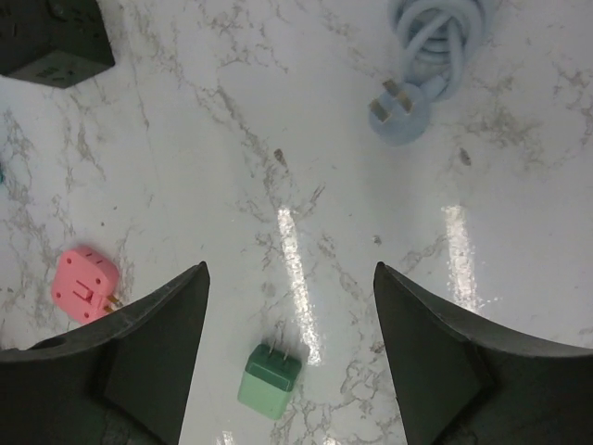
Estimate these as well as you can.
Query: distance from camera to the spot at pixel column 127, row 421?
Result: 7.9 cm
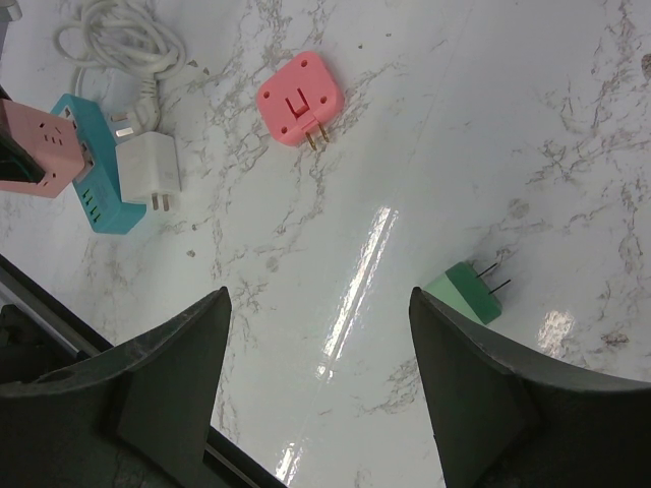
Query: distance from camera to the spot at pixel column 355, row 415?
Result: 30.8 cm
